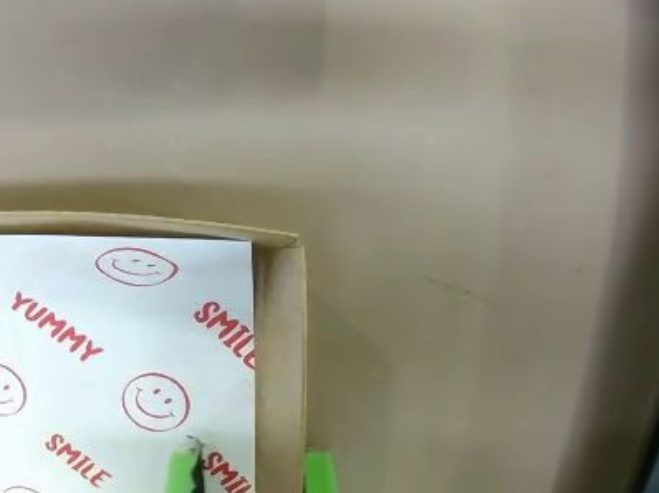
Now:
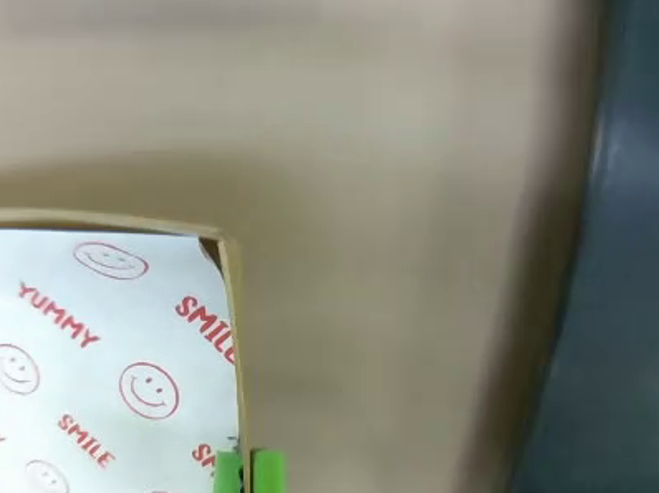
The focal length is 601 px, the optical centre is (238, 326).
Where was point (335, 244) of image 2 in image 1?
[357, 394]
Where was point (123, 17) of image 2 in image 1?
[61, 101]
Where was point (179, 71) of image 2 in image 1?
[140, 174]
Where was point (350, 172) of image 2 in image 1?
[377, 304]
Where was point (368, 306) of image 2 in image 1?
[400, 465]
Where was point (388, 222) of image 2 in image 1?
[427, 365]
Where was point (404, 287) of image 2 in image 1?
[447, 441]
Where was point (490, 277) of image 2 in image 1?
[557, 423]
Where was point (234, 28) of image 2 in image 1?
[210, 111]
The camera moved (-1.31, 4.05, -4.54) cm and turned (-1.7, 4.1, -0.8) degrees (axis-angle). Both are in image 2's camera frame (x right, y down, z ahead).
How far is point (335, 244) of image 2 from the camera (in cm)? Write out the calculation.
In image 1: (357, 394)
Lens distortion: small
Corrected for the turn = (357, 394) rotated by (1.7, -4.1, 0.8) degrees = (312, 377)
Disparity in y = 377 − 244 = 133 px
Pixels from centre = 377 − 326 = 51 px
Depth = (focal length × move down − pixels from centre × move ahead) / disparity = (601 × 4.05 − 51 × (-4.54)) / 133 = (2434.05 − (-231.54)) / 133 = 2665.59 / 133 = 20.0 cm
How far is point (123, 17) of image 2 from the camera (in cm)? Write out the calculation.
In image 1: (61, 101)
Lens distortion: too large to triangulate
Depth by eye ≈ 16.9 cm
